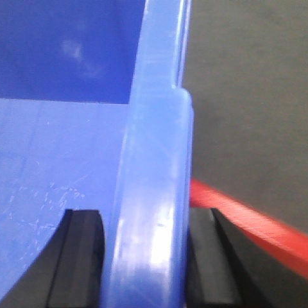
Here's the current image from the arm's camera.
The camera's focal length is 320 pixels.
depth of the surface at (274, 114)
A) 22.6 in
B) 105.6 in
C) 10.5 in
D) 48.9 in
=> A) 22.6 in
From this vantage point, how far off is the conveyor belt located at (265, 96)?
A) 23.7 in
B) 13.9 in
C) 40.2 in
D) 8.2 in
=> A) 23.7 in
distance from camera to the surface at (13, 54)?
A) 9.9 in
B) 2.9 in
C) 4.3 in
D) 6.5 in
=> A) 9.9 in
So how far away from us is the surface at (114, 164) in this picture?
A) 11.3 in
B) 7.3 in
=> A) 11.3 in
How far back from the lens is the surface at (238, 23)?
A) 132.9 in
B) 28.4 in
C) 61.4 in
=> B) 28.4 in
How far away does the surface at (26, 285) sit from the point where this was shot?
A) 4.7 in
B) 2.9 in
=> B) 2.9 in
which one is more distant the surface at (36, 223) or the surface at (137, 264)
A) the surface at (36, 223)
B) the surface at (137, 264)
=> A) the surface at (36, 223)
